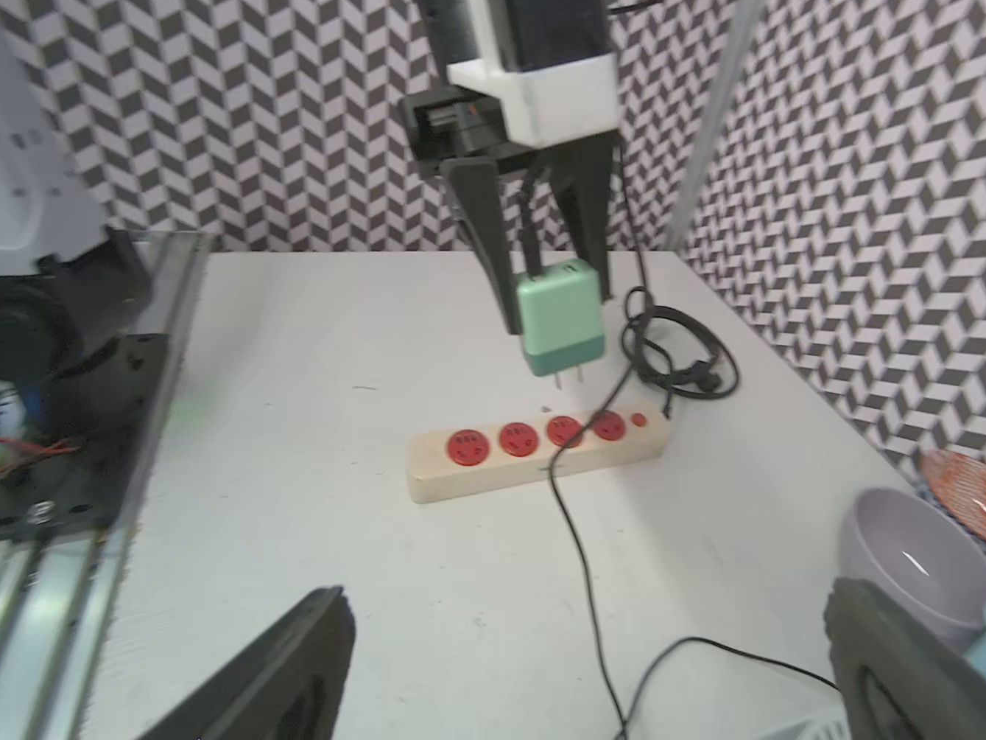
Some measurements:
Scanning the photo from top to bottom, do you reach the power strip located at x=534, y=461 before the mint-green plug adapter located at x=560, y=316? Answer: no
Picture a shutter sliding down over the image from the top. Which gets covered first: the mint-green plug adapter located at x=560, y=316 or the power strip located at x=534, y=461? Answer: the mint-green plug adapter
